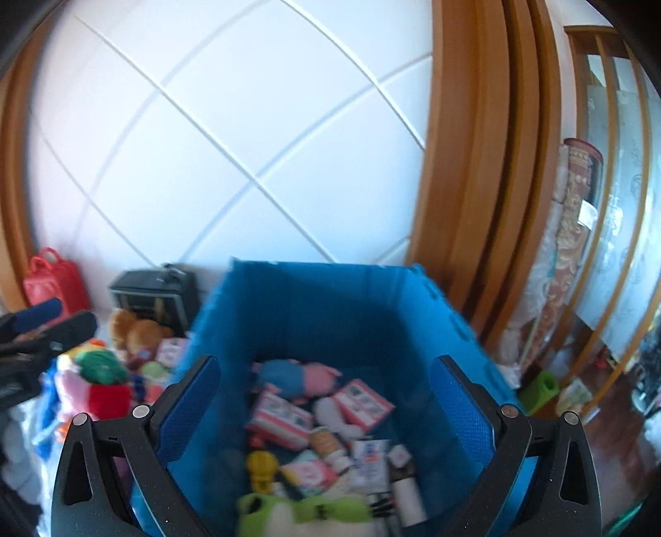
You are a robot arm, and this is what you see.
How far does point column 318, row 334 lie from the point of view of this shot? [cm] Point column 318, row 334 sits about 58.3 cm away.
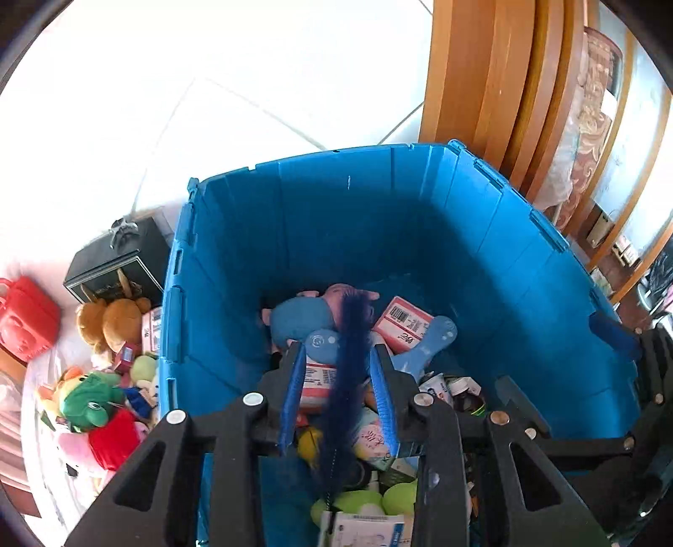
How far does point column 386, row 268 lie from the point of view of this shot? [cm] Point column 386, row 268 sits about 51.8 cm away.
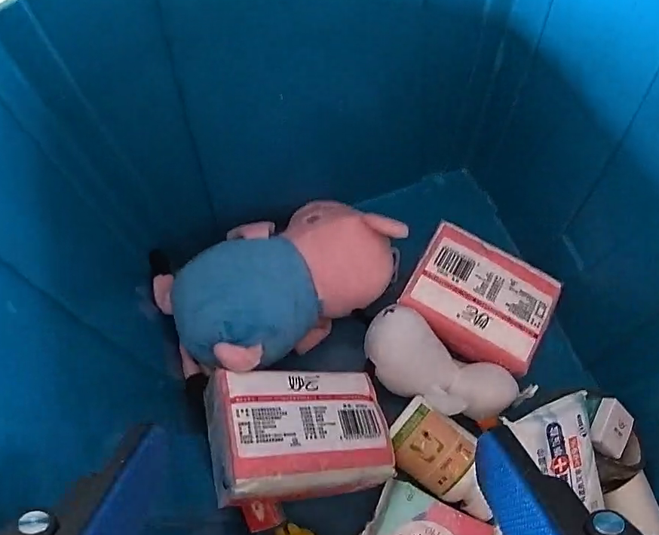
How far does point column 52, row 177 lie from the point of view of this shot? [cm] Point column 52, row 177 sits about 21.3 cm away.
